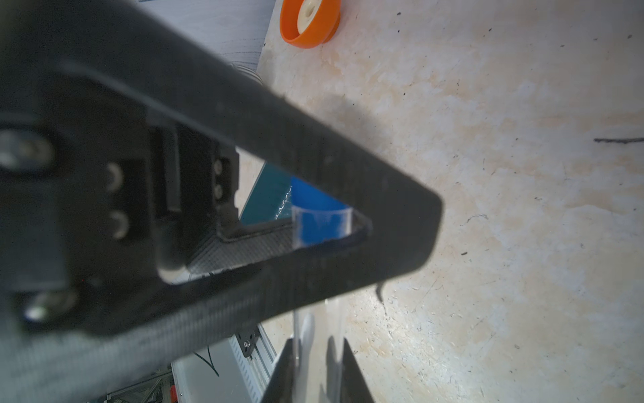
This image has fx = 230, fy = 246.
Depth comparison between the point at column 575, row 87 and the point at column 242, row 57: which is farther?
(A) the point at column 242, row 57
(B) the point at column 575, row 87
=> (A)
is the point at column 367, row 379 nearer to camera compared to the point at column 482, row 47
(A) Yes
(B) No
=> (B)
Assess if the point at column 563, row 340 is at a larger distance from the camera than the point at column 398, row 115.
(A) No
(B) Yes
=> (A)
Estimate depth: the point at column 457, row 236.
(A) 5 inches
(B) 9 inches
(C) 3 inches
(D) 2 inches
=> (B)
